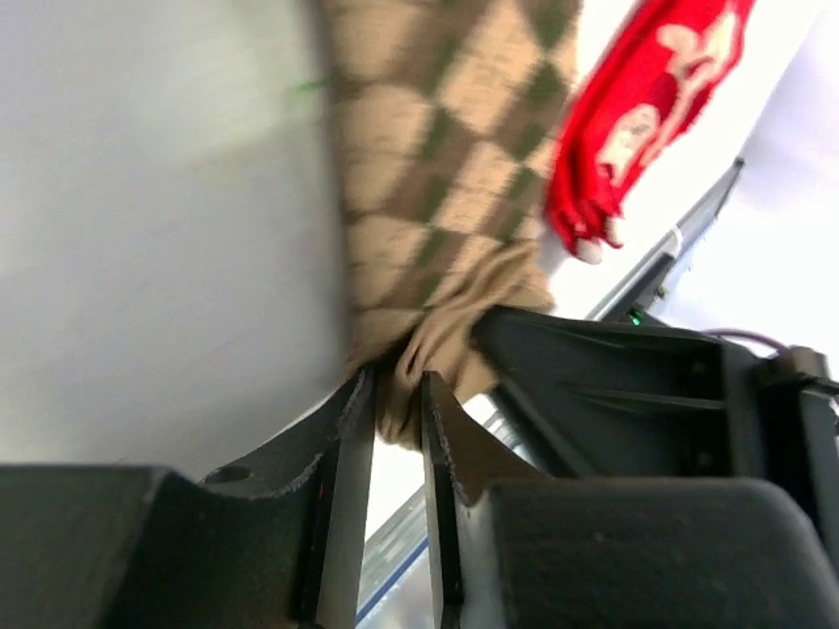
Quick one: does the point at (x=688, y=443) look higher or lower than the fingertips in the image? lower
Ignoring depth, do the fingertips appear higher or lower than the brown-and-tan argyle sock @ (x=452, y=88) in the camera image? lower
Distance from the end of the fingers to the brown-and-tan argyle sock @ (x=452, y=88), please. about 3.1 inches
